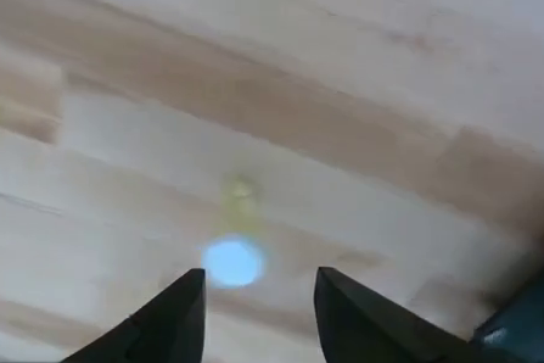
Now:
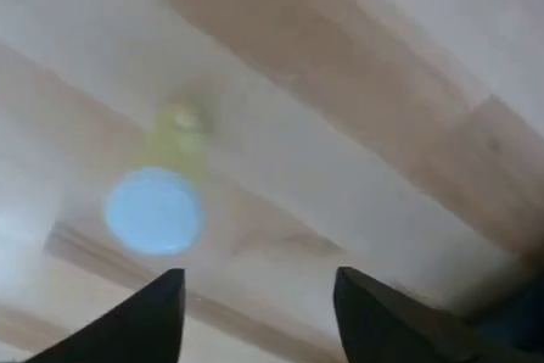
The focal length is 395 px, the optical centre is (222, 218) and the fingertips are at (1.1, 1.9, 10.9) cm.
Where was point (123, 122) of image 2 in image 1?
[201, 201]
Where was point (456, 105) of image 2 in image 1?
[439, 140]
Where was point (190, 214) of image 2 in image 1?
[257, 256]
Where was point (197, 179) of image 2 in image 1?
[259, 228]
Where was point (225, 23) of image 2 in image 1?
[258, 126]
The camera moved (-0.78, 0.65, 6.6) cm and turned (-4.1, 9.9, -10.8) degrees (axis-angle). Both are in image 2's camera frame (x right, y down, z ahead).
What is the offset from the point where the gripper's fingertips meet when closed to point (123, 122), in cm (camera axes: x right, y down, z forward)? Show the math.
Same point in image 1: (201, 201)
Lens distortion: small
Corrected for the turn = (201, 201) rotated by (4.1, -9.9, 10.8) degrees = (138, 162)
Shift in y = 162 - 122 = 40 px
Pixels from centre = 162 - 218 = -56 px
Depth = (focal length * move down - pixels from centre * move ahead) / shift = (395 * 0.65 - (-56) * 6.6) / 40 = (256.75 - (-369.6)) / 40 = 626.35 / 40 = 15.7 cm
Right of the camera = (x - centre x) * depth / focal length = (123 - 222) * 15.7 / 395 = -3.9 cm
Down from the camera = (y - centre y) * depth / focal length = (122 - 218) * 15.7 / 395 = -3.8 cm
From the fingertips = (right, down, depth) - fingertips = (-3.9, -3.8, 15.7) - (1.1, 1.9, 10.9) = (-5.0, -5.7, 4.8) cm
Would closing now pinch that exact spot? no
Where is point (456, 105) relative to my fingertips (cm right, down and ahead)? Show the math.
Same point in image 1: (439, 140)
Lens distortion: small
Corrected for the turn = (439, 140) rotated by (4.1, -9.9, 10.8) degrees = (372, 151)
Shift in x = 372 - 456 = -84 px
Pixels from centre = 372 - 222 = 150 px
Depth = (focal length * move right - pixels from centre * move ahead) / shift = (395 * (-0.78) - 150 * 6.6) / (-84) = (-308.1 - 990) / (-84) = -1298.1 / (-84) = 15.5 cm
Right of the camera = (x - centre x) * depth / focal length = (456 - 222) * 15.5 / 395 = 9.2 cm
Down from the camera = (y - centre y) * depth / focal length = (105 - 218) * 15.5 / 395 = -4.4 cm
From the fingertips = (right, down, depth) - fingertips = (9.2, -4.4, 15.5) - (1.1, 1.9, 10.9) = (8.1, -6.3, 4.6) cm
Would closing now pinch that exact spot? no
